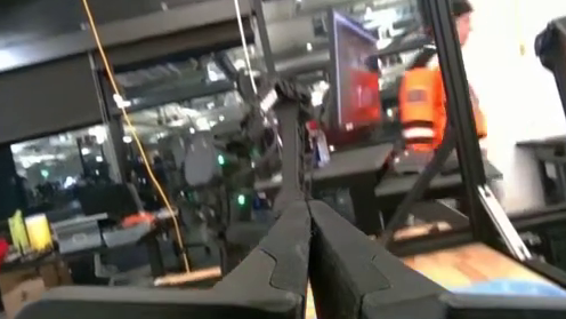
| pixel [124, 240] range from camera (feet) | 6.4 |
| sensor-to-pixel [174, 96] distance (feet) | 11.4 |
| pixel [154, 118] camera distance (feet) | 11.5 |
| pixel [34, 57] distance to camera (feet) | 10.3 |
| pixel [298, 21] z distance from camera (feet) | 11.1 |
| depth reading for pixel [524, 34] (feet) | 9.3 |
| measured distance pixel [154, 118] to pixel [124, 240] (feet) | 5.9 |
